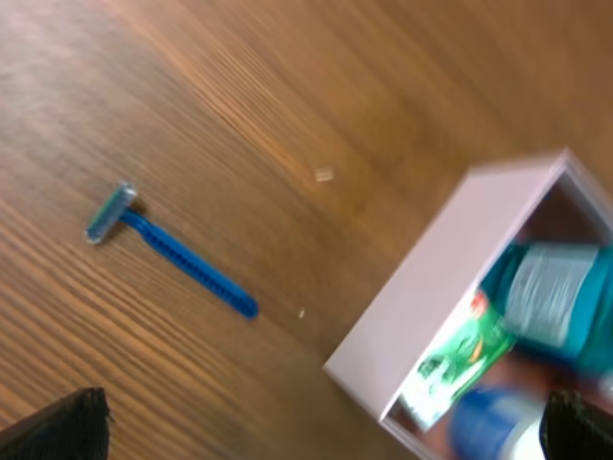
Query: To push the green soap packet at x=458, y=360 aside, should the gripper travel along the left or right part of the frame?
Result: right
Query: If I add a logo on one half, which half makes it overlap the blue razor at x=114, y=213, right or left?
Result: left
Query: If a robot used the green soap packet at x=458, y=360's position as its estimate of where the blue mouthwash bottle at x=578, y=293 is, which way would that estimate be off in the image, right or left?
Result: left
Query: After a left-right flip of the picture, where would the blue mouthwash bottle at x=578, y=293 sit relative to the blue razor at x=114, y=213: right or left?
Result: left
